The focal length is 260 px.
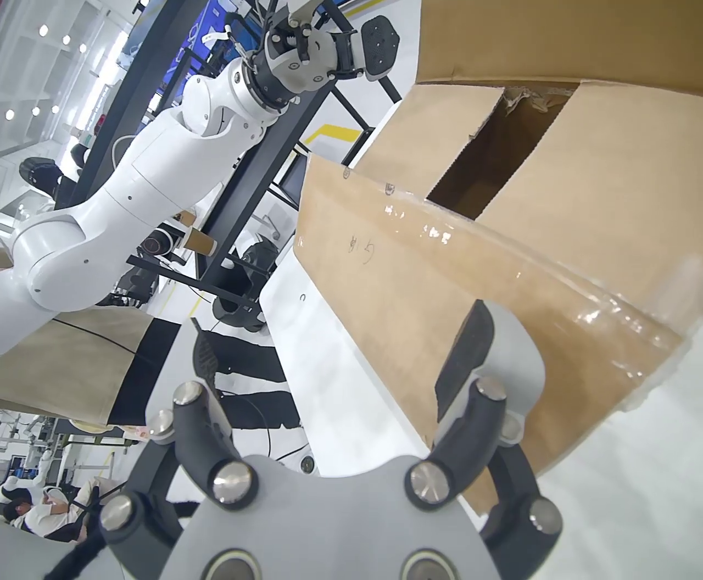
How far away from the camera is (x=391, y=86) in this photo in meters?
0.647

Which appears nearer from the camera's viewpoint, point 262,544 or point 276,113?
point 262,544

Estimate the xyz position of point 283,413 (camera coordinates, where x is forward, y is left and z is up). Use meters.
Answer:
(1.020, 0.237, -0.471)

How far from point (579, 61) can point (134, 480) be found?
0.294 meters

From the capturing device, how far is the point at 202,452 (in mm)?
62

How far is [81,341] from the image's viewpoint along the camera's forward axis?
23.09 inches

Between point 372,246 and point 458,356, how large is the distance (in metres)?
0.123

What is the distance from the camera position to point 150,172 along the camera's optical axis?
336 millimetres

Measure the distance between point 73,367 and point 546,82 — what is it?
2.981 feet

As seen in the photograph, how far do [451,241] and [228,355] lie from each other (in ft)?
2.930

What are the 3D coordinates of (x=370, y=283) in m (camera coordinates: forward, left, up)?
(0.195, -0.018, 0.004)

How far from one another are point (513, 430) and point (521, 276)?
65mm

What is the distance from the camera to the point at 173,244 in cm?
135.5

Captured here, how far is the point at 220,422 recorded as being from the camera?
0.244 feet

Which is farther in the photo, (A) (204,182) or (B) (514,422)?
(A) (204,182)

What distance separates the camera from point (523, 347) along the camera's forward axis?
7.9cm

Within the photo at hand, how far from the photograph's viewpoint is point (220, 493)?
5.2 cm

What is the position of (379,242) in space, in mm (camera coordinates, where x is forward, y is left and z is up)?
(190, -24, 33)

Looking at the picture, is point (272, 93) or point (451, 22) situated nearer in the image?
point (451, 22)

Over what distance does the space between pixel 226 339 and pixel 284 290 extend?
0.398 metres

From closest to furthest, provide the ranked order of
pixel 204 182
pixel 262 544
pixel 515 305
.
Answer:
1. pixel 262 544
2. pixel 515 305
3. pixel 204 182

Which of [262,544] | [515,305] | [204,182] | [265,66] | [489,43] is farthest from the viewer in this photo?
[204,182]

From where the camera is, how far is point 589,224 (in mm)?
129
